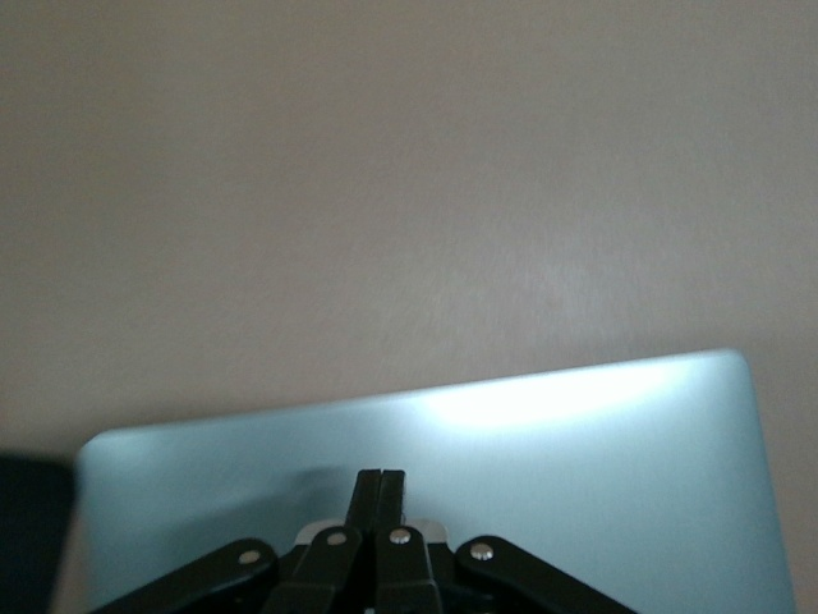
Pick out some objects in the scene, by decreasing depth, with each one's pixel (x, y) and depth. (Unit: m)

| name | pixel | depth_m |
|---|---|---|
| silver laptop | [647, 484] | 0.229 |
| black object | [36, 495] | 0.210 |

